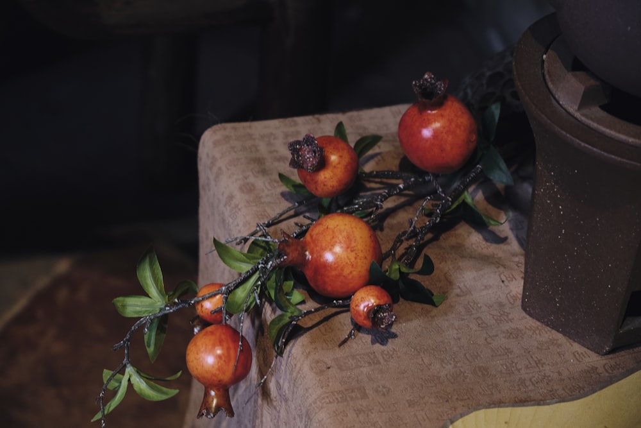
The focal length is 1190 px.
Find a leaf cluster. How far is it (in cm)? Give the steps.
Position in the image: (150, 332)
Endpoints: (103, 417), (153, 249)
Size in the image = sqrt((153 - 103)^2 + (417 - 249)^2) = 175 px
Physical size ≈ 14.7 cm
Depth = focal length * physical size / size in the image = 1190 * 14.7 / 175 = 100.0 cm
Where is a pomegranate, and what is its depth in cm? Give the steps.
Position in the image: (334, 254)
Endpoints: (284, 258), (381, 251)
Size in the image = sqrt((381 - 284)^2 + (258 - 251)^2) = 97 px
Physical size ≈ 7.8 cm
Depth = focal length * physical size / size in the image = 1190 * 7.8 / 97 = 95.7 cm
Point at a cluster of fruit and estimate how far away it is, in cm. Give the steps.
Position in the image: (335, 235)
Endpoints: (199, 414), (453, 99)
Size in the image = sqrt((453 - 199)^2 + (414 - 99)^2) = 405 px
Physical size ≈ 33.0 cm
Depth = focal length * physical size / size in the image = 1190 * 33.0 / 405 = 97.0 cm
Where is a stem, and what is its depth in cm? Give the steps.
Position in the image: (438, 212)
Endpoints: (402, 261), (477, 165)
Size in the image = sqrt((477 - 402)^2 + (261 - 165)^2) = 122 px
Physical size ≈ 10.9 cm
Depth = focal length * physical size / size in the image = 1190 * 10.9 / 122 = 106.3 cm
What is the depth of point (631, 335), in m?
0.98
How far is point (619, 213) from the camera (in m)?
0.91
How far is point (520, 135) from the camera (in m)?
1.15
